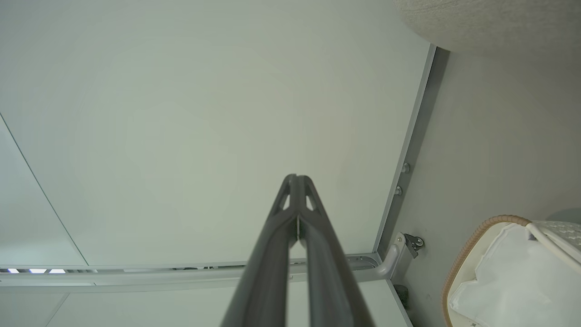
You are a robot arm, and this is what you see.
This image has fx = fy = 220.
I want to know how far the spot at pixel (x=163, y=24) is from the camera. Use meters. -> Around 0.500 meters
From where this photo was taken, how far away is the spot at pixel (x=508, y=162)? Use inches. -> Around 17.6 inches
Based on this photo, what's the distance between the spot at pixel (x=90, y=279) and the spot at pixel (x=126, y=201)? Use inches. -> Around 14.2 inches
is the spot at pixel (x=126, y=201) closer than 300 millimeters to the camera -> No
